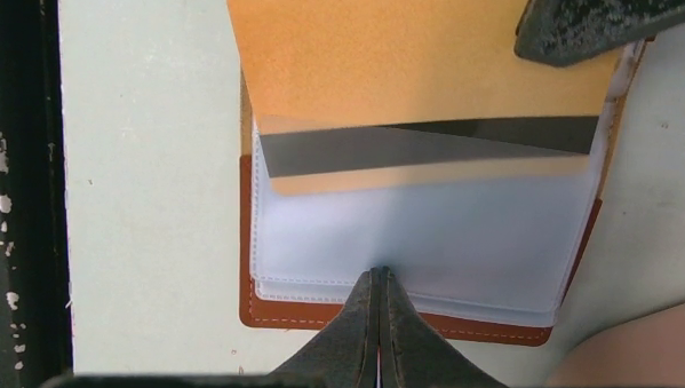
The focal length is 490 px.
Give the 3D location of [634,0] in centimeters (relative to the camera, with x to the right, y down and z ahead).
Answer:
(5.4, -3.6, 8.9)

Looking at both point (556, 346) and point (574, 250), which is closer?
point (574, 250)

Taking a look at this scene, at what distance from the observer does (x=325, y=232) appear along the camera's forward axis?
0.469 ft

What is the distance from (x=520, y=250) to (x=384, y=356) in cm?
7.4

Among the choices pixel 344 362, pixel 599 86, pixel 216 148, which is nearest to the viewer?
pixel 344 362

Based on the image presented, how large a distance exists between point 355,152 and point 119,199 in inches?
2.74

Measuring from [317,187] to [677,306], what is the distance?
13.5cm

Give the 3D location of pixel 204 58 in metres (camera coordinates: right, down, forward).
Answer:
(-0.035, -0.034, 0.130)

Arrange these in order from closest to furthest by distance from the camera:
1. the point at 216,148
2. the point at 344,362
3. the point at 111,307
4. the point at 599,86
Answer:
the point at 344,362 < the point at 599,86 < the point at 216,148 < the point at 111,307

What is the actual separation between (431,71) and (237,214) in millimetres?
70

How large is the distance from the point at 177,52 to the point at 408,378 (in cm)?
10.0

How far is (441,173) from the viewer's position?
5.28 inches

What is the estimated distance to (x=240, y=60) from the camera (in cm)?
11.8

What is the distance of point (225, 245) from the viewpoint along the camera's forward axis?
0.152m

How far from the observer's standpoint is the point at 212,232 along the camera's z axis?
0.494 feet

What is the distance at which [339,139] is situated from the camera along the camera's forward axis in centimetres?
12.8

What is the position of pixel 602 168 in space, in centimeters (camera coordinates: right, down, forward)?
(7.5, -0.7, 13.7)

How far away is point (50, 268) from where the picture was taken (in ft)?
0.513

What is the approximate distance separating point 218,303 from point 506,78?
110mm

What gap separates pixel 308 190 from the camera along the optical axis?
0.138 meters

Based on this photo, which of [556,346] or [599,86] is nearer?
[599,86]

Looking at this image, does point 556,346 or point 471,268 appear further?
point 556,346

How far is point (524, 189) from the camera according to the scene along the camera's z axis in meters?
0.135
